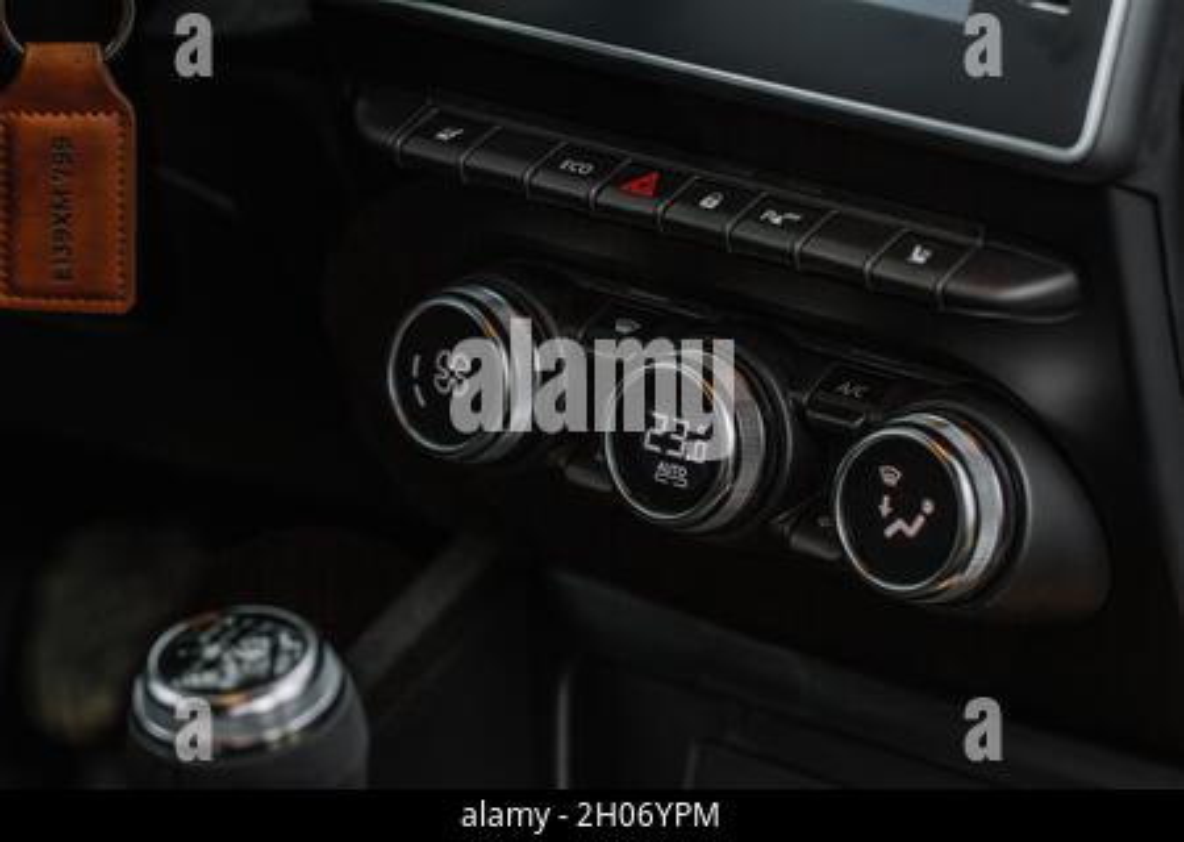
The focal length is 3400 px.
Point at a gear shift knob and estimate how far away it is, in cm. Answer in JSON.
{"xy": [246, 706], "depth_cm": 84.9}
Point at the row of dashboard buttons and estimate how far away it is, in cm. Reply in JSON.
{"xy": [738, 217], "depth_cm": 83.8}
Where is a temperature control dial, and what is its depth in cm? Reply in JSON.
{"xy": [922, 509], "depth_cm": 82.0}
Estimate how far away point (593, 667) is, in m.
1.00
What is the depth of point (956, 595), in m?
0.83
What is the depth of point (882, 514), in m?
0.82
